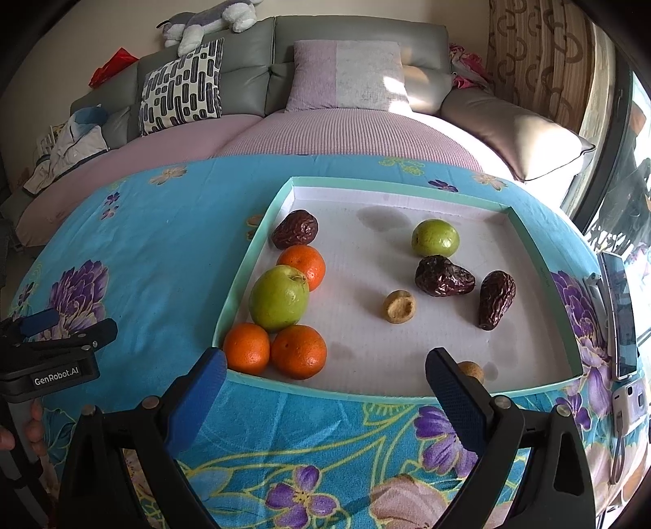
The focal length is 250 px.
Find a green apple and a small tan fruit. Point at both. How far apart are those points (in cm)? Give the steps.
Green apple: pixel (279, 298), depth ≈ 15.5 cm
Small tan fruit: pixel (398, 307), depth ≈ 17.5 cm
Difference across the image ≈ 8.3 cm
Depth difference = 17.5 - 15.5 = 2.0 cm
Total distance = sqrt(difference across the image^2 + depth difference^2) = sqrt(8.3^2 + 2.0^2) = 8.5 cm
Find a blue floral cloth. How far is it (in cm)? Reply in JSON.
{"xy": [150, 254], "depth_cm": 24.7}
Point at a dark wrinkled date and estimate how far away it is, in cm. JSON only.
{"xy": [498, 287], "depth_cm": 17.3}
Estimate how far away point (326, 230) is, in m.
0.26
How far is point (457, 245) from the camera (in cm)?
21.3
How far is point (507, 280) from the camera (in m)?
0.17
